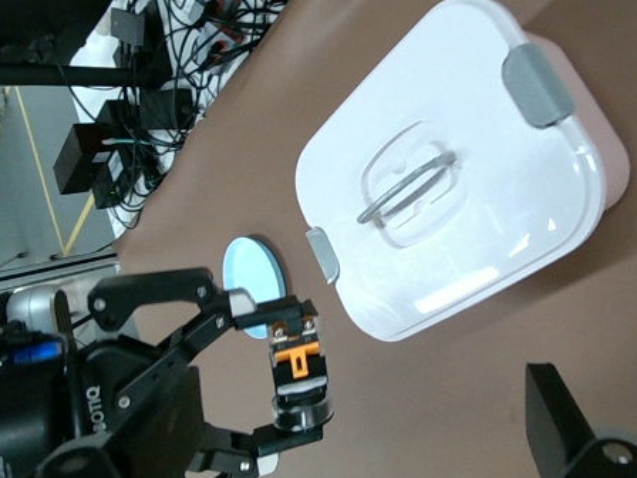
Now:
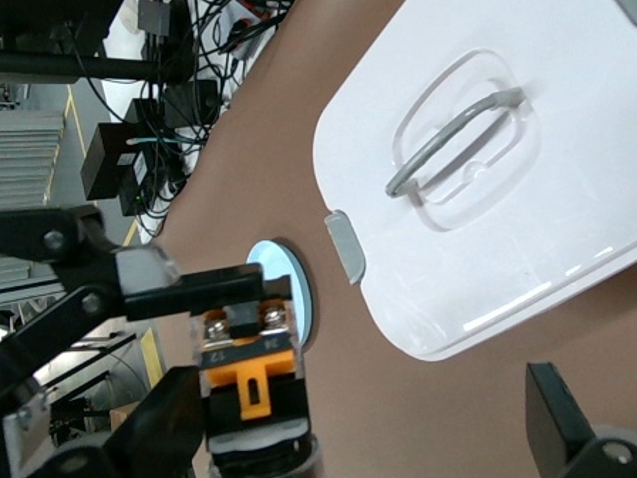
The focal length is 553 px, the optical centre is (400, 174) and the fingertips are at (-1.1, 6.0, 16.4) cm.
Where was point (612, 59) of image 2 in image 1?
[513, 141]
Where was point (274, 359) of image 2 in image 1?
[309, 346]
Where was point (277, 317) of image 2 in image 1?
[310, 325]
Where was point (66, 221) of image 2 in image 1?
[204, 280]
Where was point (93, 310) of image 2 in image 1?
[220, 326]
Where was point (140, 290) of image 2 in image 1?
[240, 314]
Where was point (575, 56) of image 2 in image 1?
[489, 136]
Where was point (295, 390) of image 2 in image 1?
[319, 362]
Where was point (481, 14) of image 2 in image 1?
[426, 96]
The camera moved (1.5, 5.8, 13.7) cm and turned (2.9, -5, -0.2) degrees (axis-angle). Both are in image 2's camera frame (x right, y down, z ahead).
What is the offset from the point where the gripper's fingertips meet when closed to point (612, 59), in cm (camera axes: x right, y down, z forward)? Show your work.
Match in image 1: (513, 141)
Lens distortion: small
With the camera's turn undone = (513, 141) rotated by (-2.9, 5, 0.2) degrees = (564, 169)
Shift in y = 169 − 59 = 110 px
Pixels from centre = 169 − 174 = -5 px
Depth = (focal length × move down − pixels from centre × move ahead) / shift = (553 × 5.8 − (-5) × 13.7) / 110 = (3207.4 − (-68.5)) / 110 = 3275.9 / 110 = 29.8 cm
Right of the camera = (x − centre x) × depth / focal length = (612 − 400) × 29.8 / 553 = 11.4 cm
Down from the camera = (y − centre y) × depth / focal length = (59 − 174) × 29.8 / 553 = -6.2 cm
Offset = (right, down, depth) − fingertips = (11.4, -6.2, 29.8) − (-1.1, 6.0, 16.4) = (12.5, -12.2, 13.4) cm
Is that point where the fingertips would close? no
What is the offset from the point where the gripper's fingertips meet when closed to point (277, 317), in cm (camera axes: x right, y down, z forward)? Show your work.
Match in image 1: (310, 325)
Lens distortion: small
With the camera's turn undone = (310, 325) rotated by (-2.9, 5, 0.2) degrees = (357, 354)
Shift in x = 357 − 277 = 80 px
Pixels from centre = 357 − 400 = -43 px
Depth = (focal length × move right − pixels from centre × move ahead) / shift = (553 × 1.5 − (-43) × 13.7) / 80 = (829.5 − (-589.1)) / 80 = 1418.6 / 80 = 17.7 cm
Right of the camera = (x − centre x) × depth / focal length = (277 − 400) × 17.7 / 553 = -3.9 cm
Down from the camera = (y − centre y) × depth / focal length = (317 − 174) × 17.7 / 553 = 4.6 cm
Offset = (right, down, depth) − fingertips = (-3.9, 4.6, 17.7) − (-1.1, 6.0, 16.4) = (-2.8, -1.4, 1.3) cm
Is that point where the fingertips would close? no
